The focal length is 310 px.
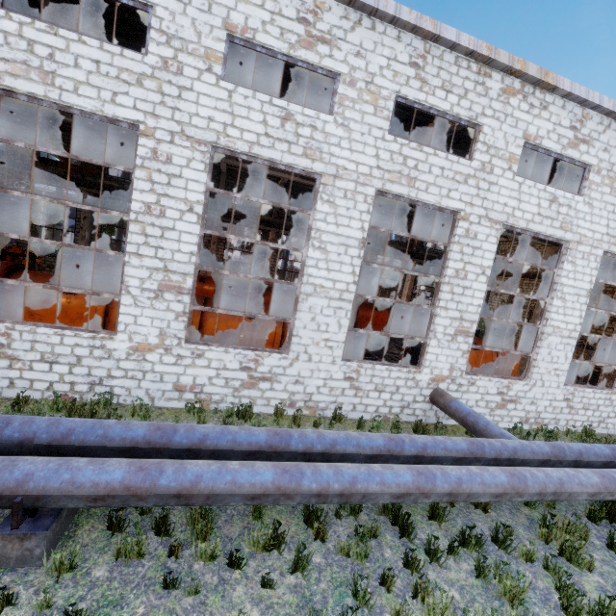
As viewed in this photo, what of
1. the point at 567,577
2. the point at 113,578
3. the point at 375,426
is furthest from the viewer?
the point at 375,426

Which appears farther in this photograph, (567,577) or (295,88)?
(295,88)

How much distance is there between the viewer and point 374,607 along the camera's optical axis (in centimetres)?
422

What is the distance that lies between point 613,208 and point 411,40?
29.8 ft

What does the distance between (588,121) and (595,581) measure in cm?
1240

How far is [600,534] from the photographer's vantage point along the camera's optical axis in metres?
6.53

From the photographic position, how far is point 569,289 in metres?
10.9

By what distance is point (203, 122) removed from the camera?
7.47m

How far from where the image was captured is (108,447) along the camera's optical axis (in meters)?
4.88

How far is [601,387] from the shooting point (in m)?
12.4

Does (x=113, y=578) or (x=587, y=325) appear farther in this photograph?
(x=587, y=325)

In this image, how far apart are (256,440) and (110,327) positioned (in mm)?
7684

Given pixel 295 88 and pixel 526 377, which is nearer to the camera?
pixel 526 377

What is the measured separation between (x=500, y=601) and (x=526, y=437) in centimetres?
685

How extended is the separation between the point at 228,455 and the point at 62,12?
13795mm

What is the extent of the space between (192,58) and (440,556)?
11243mm

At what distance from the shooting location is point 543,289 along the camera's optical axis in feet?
38.9

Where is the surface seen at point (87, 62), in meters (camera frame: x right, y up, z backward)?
(-4.85, 5.40, -6.76)

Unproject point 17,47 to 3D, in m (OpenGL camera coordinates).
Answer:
(-6.09, 5.46, -6.46)

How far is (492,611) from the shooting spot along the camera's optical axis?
406 cm

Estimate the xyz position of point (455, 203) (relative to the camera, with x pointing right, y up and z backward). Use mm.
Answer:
(4486, 3171, -9352)

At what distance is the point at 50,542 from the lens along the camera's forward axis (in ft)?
13.2

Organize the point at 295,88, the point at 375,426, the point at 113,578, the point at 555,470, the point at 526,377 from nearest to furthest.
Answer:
the point at 113,578 < the point at 555,470 < the point at 375,426 < the point at 526,377 < the point at 295,88
